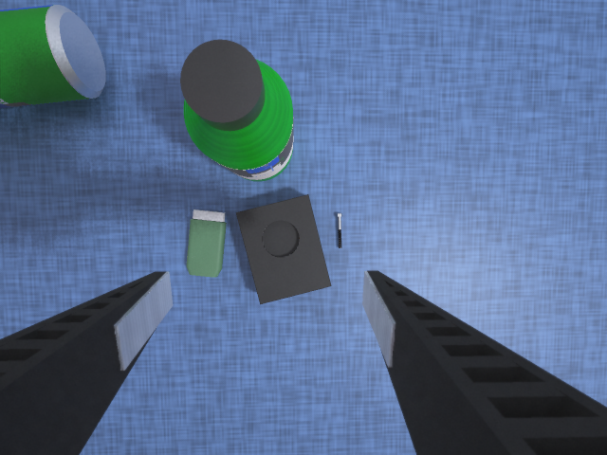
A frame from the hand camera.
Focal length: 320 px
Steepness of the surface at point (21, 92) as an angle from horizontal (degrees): 68
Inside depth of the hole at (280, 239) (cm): 0.4
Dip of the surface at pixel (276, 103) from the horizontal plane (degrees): 61
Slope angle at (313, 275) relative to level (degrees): 0
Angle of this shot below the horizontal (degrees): 86
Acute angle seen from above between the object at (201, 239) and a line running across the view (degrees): 84
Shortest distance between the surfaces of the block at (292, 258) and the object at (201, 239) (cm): 1.1
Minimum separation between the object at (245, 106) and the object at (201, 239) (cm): 2.9
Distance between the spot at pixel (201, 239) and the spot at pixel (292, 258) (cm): 6.9
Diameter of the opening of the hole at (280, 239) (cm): 2.5
